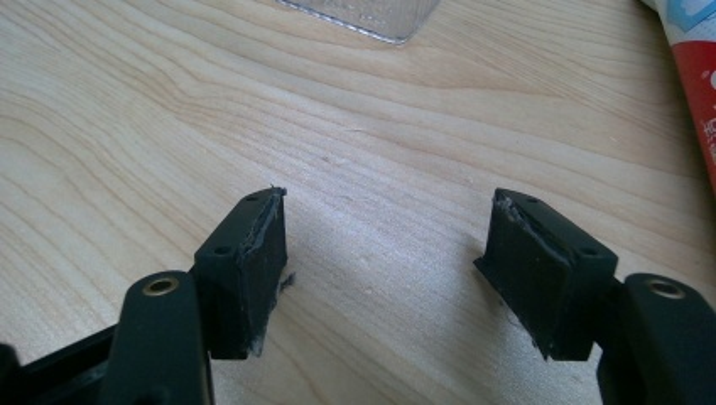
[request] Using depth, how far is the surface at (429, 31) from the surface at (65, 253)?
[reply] ~15.6 centimeters.
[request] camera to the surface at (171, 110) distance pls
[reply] ~13.5 centimeters.
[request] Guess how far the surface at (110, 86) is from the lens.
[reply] ~14.1 centimeters.
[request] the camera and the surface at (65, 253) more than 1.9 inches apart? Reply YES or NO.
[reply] YES.
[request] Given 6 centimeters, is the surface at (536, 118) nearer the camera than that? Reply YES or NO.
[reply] NO.
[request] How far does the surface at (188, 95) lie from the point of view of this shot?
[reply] ~13.9 centimeters.
